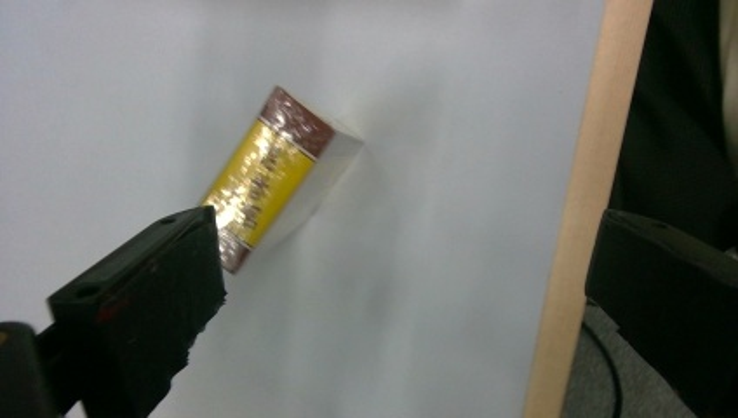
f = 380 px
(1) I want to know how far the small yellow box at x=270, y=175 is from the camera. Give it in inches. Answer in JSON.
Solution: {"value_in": 4.7}
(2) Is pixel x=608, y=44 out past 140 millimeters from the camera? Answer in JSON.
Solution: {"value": true}
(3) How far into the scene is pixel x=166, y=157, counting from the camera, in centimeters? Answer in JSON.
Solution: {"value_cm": 24.8}
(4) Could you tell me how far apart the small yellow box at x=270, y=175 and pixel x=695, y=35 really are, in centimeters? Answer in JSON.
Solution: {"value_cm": 28.5}
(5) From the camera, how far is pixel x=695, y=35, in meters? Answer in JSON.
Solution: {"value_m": 0.239}
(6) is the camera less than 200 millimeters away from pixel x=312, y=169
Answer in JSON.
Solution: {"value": true}
